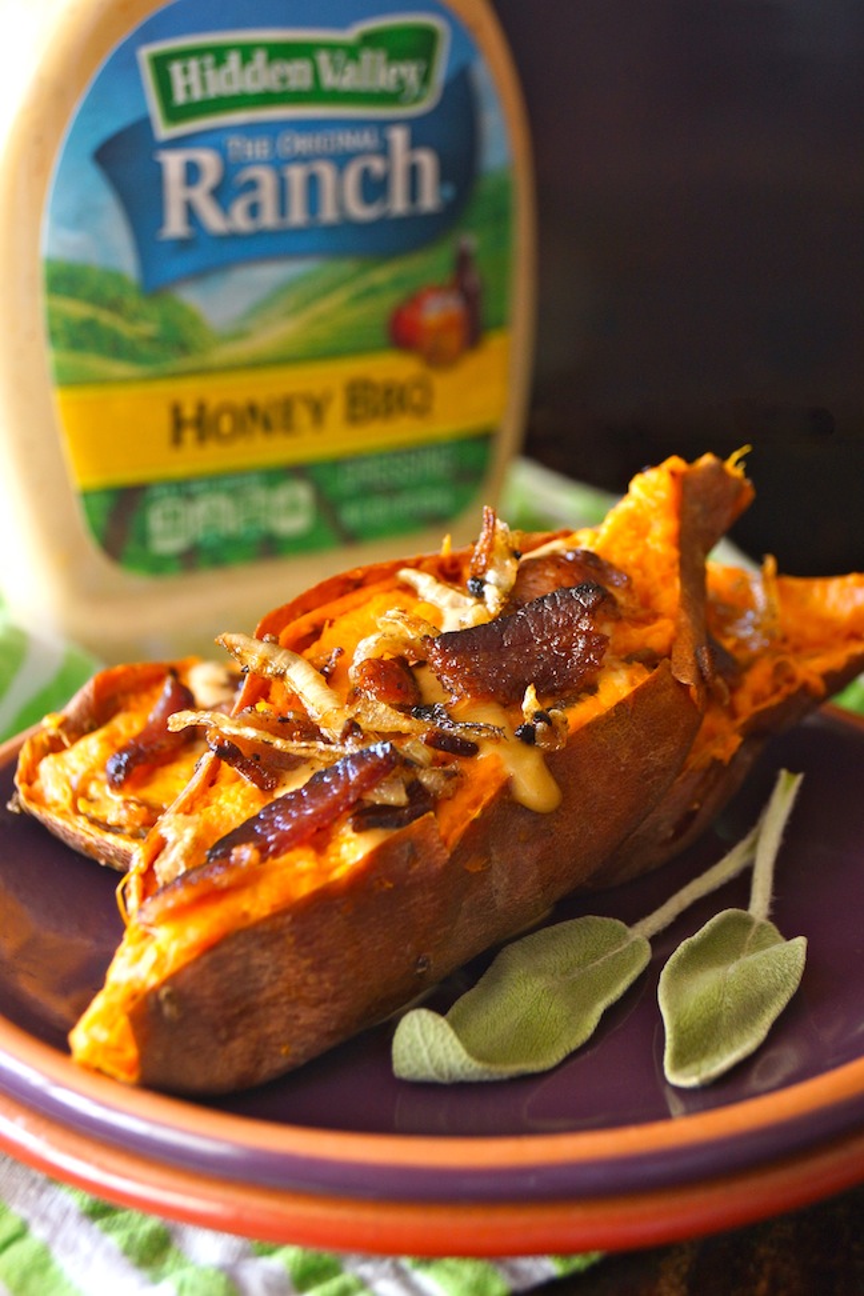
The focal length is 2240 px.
1. What distance is the yellow label band from the camera at? [centimeters] Number only.
40.4
2. How far does the spot at column 743, row 188 lie from the point of view of this shot? [centimeters] Number only.
45.5
3. Note to self: check how much farther the blue label section @ column 292, row 187 is from the camera than the sage leaf @ column 526, row 1006. [centimeters] Number only.
13.9
4. does the spot at column 258, row 488 sit closer to the lens than the baked sweet potato @ column 118, row 754 does
(Y/N)
N.
